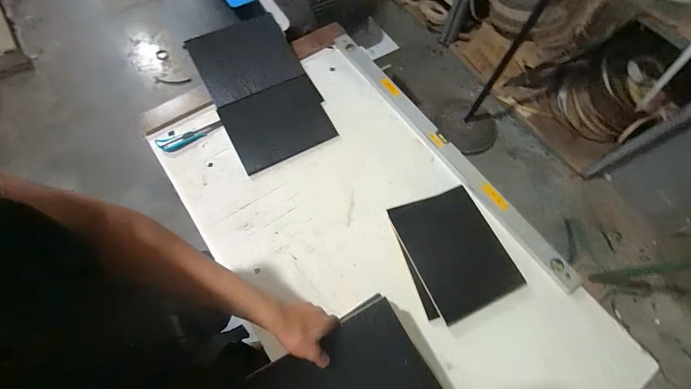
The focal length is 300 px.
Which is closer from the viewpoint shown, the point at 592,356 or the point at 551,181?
the point at 592,356

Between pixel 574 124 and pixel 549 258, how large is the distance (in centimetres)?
147.5

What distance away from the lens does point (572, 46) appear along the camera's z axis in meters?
1.642

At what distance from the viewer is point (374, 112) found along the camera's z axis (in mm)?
912

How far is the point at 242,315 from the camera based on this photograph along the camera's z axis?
0.463m

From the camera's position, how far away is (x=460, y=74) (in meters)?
2.055

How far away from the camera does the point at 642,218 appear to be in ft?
5.158

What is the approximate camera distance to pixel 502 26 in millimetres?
1824

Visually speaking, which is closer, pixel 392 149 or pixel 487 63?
pixel 392 149

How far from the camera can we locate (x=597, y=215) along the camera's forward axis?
5.398 feet

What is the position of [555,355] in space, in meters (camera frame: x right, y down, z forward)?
(0.469, 0.359, 0.672)

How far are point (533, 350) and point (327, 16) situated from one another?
1.256 meters

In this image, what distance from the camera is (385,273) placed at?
73.4 centimetres

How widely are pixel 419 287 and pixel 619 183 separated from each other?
1621mm

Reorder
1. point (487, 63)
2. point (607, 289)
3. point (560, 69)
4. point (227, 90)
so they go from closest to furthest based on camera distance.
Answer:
point (227, 90)
point (607, 289)
point (560, 69)
point (487, 63)

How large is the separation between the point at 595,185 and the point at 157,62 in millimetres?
2835

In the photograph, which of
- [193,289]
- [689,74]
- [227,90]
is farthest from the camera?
[689,74]

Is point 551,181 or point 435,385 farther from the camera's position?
point 551,181

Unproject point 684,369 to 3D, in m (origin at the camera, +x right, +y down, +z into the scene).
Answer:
(1.477, 0.764, 1.310)

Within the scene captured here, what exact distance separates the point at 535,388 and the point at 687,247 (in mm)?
1538

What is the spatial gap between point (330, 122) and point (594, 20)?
92.2 cm

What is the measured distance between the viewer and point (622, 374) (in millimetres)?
622

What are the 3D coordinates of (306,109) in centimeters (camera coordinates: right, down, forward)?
(-11.7, -25.4, 90.4)
